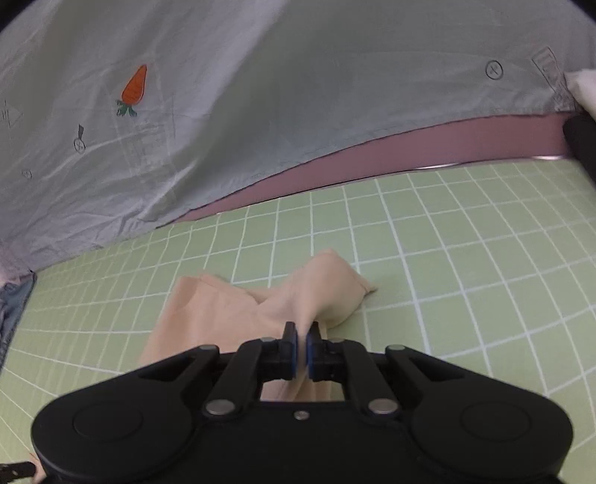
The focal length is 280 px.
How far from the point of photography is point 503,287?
0.554 ft

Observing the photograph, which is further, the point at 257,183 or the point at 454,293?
the point at 257,183

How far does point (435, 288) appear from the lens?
0.188 metres

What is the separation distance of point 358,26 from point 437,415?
31.0 centimetres

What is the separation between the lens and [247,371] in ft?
0.231

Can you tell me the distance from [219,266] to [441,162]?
281 millimetres

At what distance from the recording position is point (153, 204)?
33.9 cm

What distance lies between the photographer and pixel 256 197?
0.332 metres

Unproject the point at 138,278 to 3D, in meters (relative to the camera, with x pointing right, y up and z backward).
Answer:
(-0.200, -0.025, -0.292)

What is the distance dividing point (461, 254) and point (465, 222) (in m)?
0.043

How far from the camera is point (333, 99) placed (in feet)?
0.875

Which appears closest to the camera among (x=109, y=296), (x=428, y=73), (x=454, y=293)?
(x=454, y=293)

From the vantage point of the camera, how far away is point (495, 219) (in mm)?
215

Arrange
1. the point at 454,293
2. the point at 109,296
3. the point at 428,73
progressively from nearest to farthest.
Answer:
the point at 454,293, the point at 428,73, the point at 109,296

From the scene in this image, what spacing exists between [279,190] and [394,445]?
31.1cm

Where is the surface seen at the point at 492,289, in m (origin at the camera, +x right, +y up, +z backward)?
(0.139, -0.024, -0.171)

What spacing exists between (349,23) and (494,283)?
0.272m

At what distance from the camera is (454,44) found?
8.16 inches

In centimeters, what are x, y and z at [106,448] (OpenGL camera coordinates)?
(-3.8, -3.6, -3.3)

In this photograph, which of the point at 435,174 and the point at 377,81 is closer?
the point at 377,81

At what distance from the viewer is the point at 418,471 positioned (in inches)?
1.37

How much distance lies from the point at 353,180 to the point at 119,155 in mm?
309

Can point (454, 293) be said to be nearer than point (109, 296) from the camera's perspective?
Yes
